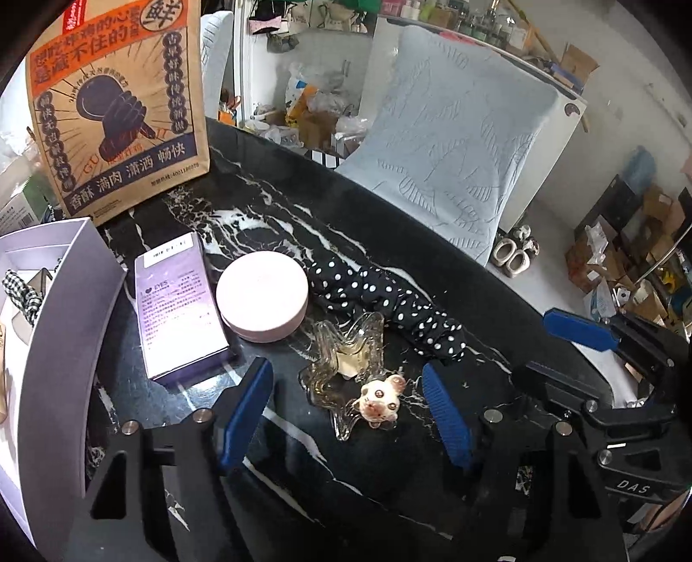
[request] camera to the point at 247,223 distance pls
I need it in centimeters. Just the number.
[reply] 18.8
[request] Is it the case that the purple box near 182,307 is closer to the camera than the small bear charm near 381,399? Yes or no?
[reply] No
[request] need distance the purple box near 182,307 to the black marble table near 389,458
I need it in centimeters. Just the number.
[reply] 13.7
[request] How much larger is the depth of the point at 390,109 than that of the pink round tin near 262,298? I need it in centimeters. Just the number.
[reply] 43.8
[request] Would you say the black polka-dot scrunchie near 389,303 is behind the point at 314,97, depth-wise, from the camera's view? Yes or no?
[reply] No
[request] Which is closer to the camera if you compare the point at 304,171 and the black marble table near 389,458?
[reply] black marble table near 389,458
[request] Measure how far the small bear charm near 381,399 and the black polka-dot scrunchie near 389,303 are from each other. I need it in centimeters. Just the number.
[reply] 5.4
